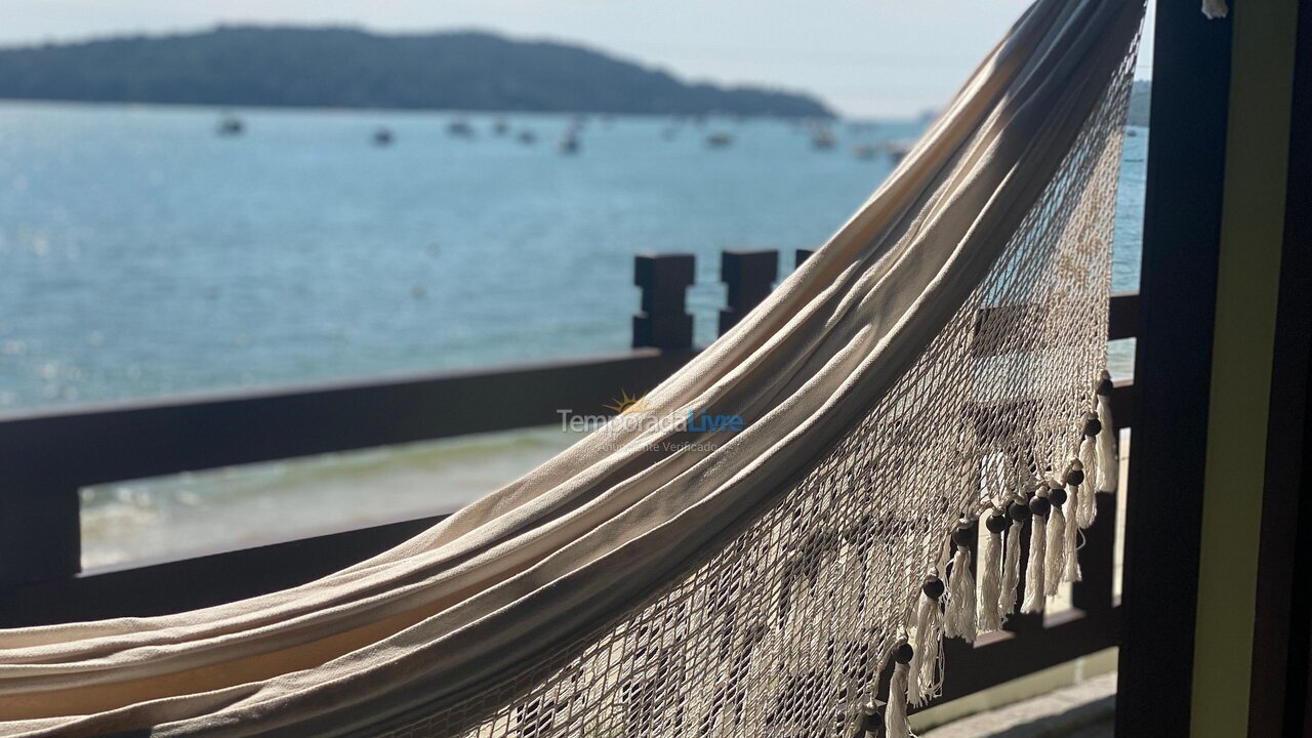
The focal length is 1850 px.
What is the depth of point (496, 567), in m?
2.305
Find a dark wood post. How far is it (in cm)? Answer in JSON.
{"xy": [664, 301], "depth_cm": 350.8}
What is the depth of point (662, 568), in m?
2.302
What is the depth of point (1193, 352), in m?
2.585
